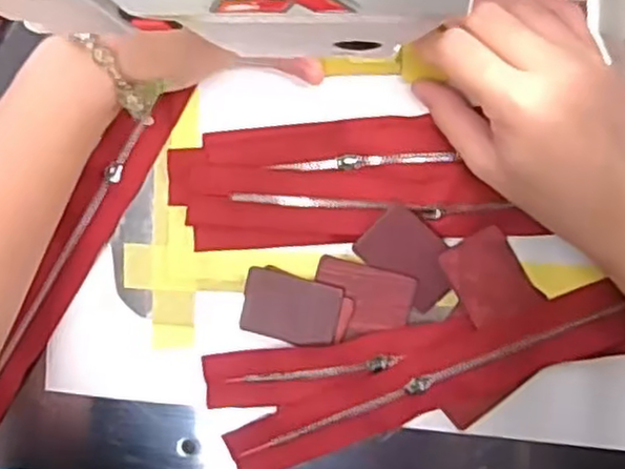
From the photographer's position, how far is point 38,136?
32.8 centimetres

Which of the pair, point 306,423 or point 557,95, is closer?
point 557,95

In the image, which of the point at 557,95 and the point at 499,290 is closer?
the point at 557,95

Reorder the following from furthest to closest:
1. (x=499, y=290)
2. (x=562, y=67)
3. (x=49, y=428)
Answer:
(x=49, y=428), (x=499, y=290), (x=562, y=67)

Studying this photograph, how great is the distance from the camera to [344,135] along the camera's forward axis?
385mm

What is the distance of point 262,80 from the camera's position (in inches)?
15.34

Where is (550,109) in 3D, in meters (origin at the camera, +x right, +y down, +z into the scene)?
(0.100, -0.052, 0.316)

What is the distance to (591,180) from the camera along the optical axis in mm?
327

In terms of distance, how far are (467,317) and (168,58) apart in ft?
0.640

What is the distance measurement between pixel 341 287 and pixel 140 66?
14.9cm

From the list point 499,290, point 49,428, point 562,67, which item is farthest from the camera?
point 49,428

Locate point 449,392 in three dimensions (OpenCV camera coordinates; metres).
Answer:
(0.070, 0.082, 0.385)

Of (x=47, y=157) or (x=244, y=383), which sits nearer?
(x=47, y=157)

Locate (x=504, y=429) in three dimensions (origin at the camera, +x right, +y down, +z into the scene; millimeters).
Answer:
(103, 104, 401)

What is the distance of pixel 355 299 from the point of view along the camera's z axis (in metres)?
0.384

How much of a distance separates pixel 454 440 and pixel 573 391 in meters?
0.219

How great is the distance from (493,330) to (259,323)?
0.390 feet

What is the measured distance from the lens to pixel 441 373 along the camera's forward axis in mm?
383

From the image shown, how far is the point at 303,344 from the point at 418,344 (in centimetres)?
5.9

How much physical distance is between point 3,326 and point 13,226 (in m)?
0.056

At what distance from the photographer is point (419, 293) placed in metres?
0.383

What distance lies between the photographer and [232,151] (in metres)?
0.389

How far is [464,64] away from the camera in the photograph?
1.073 ft
